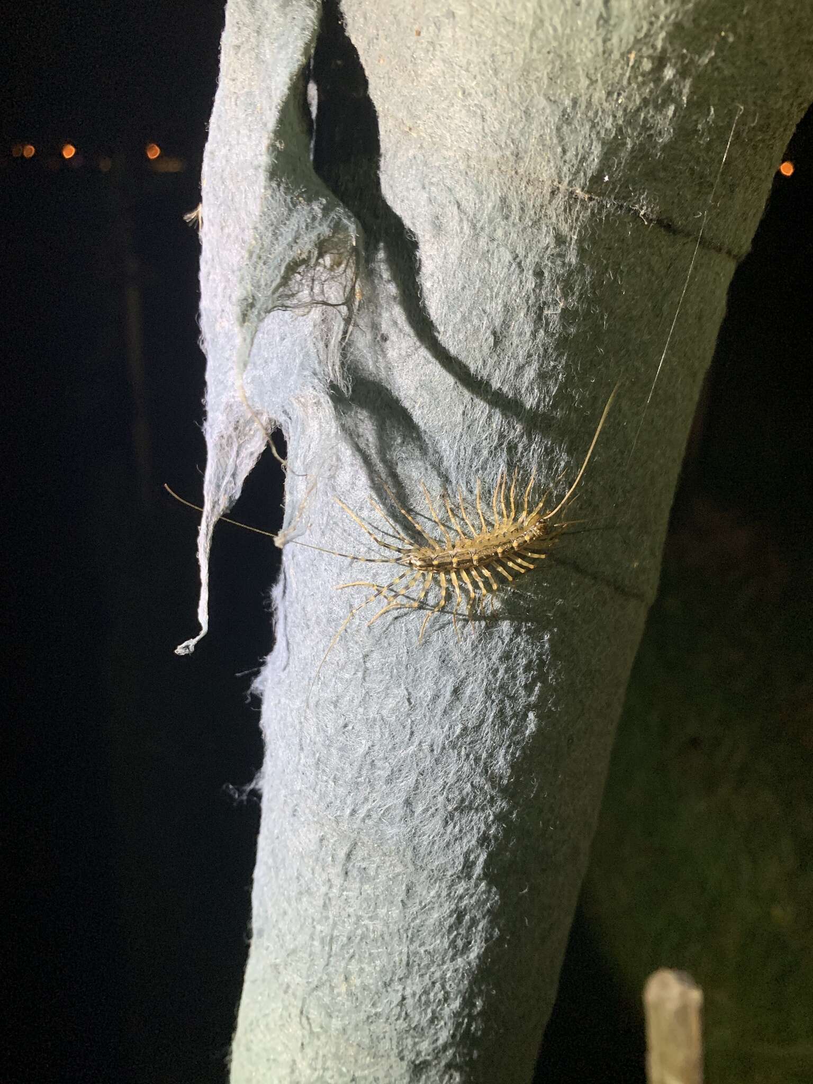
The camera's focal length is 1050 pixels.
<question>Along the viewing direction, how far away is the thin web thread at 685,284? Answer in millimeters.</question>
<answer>218</answer>
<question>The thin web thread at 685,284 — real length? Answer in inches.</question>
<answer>3.0</answer>
